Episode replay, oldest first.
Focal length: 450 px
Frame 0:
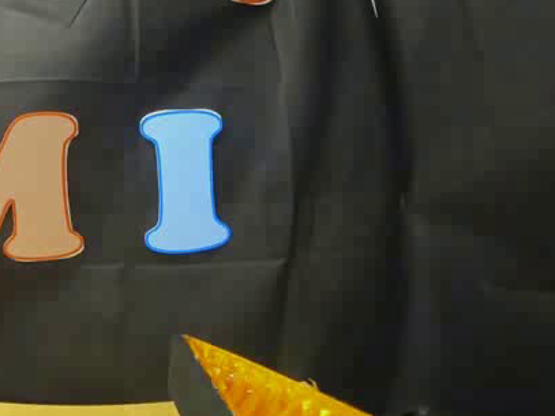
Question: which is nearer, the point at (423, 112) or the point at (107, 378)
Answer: point at (107, 378)

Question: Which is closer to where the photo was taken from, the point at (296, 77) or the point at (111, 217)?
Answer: point at (111, 217)

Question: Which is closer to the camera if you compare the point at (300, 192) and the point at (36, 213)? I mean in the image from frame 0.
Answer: point at (36, 213)

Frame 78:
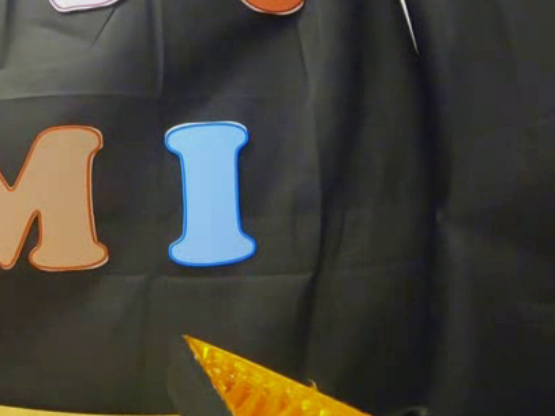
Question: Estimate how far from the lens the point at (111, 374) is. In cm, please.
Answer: 71.1

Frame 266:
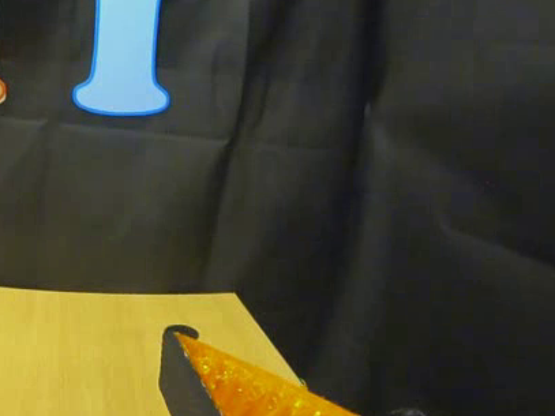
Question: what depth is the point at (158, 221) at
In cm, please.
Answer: 71.9

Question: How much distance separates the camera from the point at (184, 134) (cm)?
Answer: 69.9

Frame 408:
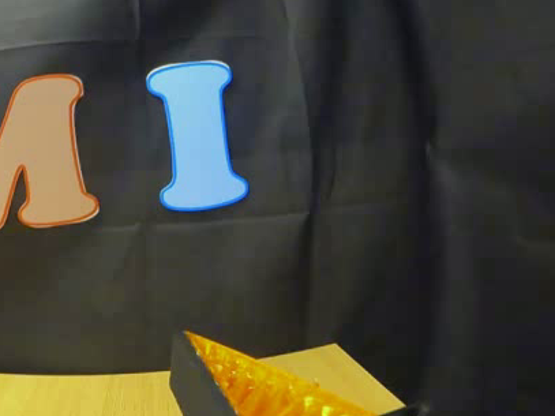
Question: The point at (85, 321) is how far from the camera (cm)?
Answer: 70.9

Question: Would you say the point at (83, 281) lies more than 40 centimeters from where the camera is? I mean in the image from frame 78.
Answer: yes

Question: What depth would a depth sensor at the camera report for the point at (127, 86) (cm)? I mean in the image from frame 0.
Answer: 74.3

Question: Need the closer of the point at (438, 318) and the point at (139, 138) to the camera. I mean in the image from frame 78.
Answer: point at (139, 138)

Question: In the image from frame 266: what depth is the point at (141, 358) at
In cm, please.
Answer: 54.2

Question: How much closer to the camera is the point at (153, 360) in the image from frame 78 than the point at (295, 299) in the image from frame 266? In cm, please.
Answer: 16.4

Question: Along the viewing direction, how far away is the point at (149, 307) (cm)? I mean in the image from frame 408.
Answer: 74.2

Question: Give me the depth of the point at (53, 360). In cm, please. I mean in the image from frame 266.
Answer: 47.7

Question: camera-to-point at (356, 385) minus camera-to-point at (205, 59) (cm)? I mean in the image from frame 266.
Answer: 18.6

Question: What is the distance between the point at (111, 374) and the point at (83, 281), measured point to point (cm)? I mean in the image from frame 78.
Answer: 20.2

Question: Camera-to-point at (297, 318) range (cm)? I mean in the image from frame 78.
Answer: 80.5

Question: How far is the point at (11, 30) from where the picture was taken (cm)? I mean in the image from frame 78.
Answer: 72.9

